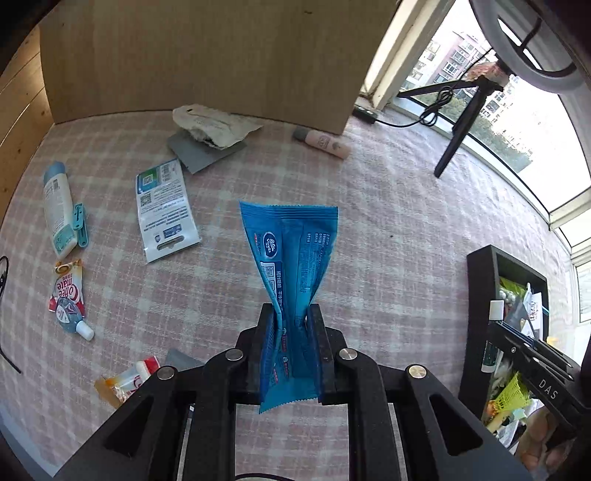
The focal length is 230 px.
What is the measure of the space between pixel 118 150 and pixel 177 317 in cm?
25.3

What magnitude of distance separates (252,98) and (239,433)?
1.314 feet

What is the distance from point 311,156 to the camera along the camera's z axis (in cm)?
27.8

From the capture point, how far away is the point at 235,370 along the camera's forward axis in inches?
2.73

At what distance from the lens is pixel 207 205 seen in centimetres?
23.0

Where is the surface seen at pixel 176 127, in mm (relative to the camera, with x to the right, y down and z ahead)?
(-158, -164, 251)

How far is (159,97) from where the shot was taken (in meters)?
0.254

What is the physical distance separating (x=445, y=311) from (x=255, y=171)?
11.43 inches

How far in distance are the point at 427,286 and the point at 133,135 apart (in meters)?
0.446

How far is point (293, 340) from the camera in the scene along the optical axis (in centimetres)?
10.8

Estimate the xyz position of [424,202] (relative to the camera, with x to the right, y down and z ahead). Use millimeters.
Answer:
(198, -68, 296)

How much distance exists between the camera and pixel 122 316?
6.79 inches

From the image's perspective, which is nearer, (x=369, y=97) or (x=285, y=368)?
(x=285, y=368)

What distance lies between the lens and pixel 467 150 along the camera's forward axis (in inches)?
14.85

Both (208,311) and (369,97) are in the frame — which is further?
(369,97)

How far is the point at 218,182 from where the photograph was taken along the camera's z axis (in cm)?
24.2

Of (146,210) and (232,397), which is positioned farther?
(146,210)
